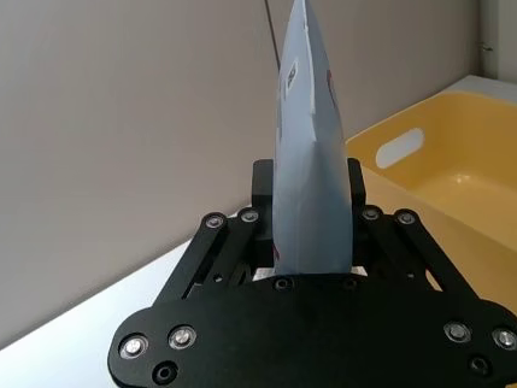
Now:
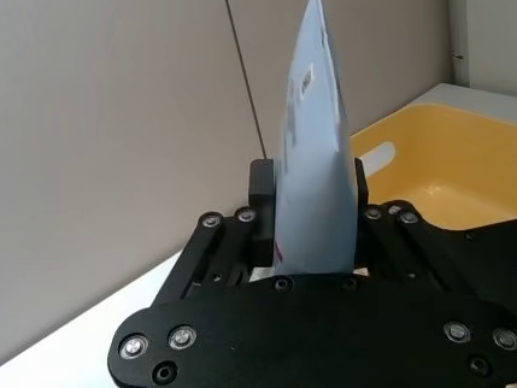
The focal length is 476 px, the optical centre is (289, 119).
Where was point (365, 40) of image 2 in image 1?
[396, 29]
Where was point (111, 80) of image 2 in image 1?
[152, 59]
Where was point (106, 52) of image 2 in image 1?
[148, 32]
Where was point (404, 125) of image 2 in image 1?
[434, 113]
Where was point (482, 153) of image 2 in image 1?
[512, 142]
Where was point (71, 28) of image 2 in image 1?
[117, 8]
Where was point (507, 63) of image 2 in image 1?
out of view
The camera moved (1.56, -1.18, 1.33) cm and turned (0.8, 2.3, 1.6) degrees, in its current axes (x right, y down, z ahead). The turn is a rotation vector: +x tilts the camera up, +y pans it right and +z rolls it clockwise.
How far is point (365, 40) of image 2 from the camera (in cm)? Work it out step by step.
In image 1: (396, 29)
Lens distortion: small
With the camera's turn undone = (396, 29) rotated by (-0.8, -2.3, -1.6) degrees = (373, 34)
Shift in x = 373 - 365 = 8 px, too small to triangulate
Depth by eye: about 76.1 cm
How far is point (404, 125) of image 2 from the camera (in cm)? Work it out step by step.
In image 1: (434, 113)
Lens distortion: small
With the camera's turn undone = (434, 113) rotated by (-0.8, -2.3, -1.6) degrees = (413, 116)
Shift in x = 413 - 404 = 9 px, too small to triangulate
Depth by eye: about 60.5 cm
